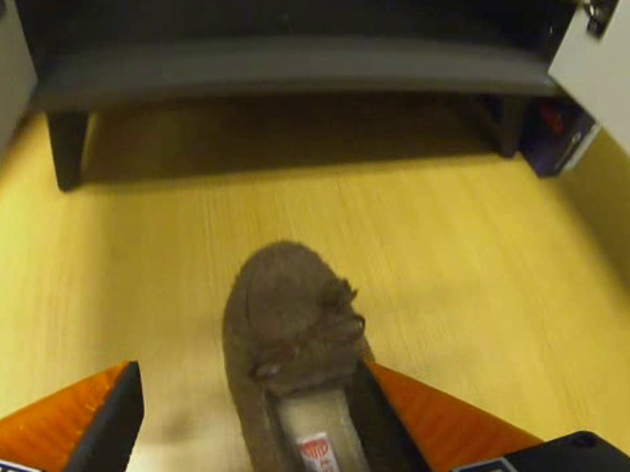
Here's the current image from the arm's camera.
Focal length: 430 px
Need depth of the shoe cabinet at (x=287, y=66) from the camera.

29.3 cm.

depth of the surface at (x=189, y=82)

26.6 cm.

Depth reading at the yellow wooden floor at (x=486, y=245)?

40.8 cm.

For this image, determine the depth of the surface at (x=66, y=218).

33.3 cm.

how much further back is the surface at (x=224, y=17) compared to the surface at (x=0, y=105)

14.3 cm.

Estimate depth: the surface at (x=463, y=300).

36.9 cm.

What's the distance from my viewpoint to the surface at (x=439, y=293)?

36.7 cm.

